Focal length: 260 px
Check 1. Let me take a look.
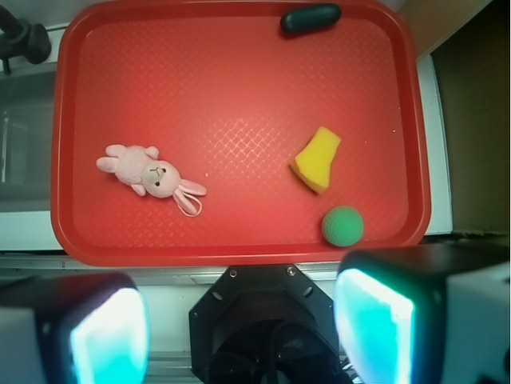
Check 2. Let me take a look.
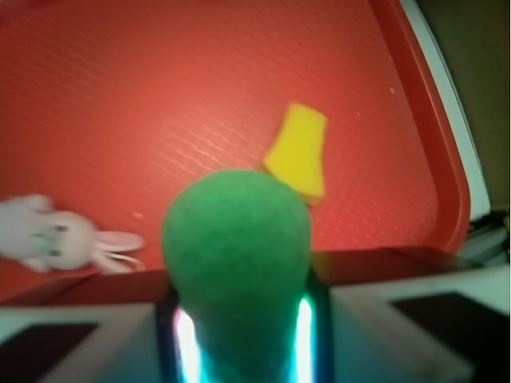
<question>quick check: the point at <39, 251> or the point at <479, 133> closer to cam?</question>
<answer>The point at <39, 251></answer>
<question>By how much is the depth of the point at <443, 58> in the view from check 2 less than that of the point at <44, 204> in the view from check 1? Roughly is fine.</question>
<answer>6 cm</answer>
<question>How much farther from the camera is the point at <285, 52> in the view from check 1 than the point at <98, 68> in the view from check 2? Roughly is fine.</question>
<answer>11 cm</answer>
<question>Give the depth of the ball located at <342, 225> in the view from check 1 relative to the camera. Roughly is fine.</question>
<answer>26 cm</answer>
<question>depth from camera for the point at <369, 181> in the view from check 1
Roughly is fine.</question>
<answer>29 cm</answer>
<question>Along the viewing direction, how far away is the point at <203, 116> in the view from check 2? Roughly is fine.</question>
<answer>19 cm</answer>
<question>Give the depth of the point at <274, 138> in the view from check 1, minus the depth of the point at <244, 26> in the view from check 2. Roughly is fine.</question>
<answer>9 cm</answer>
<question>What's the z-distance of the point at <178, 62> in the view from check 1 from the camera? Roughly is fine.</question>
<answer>30 cm</answer>
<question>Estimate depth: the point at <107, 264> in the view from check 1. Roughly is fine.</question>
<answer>27 cm</answer>
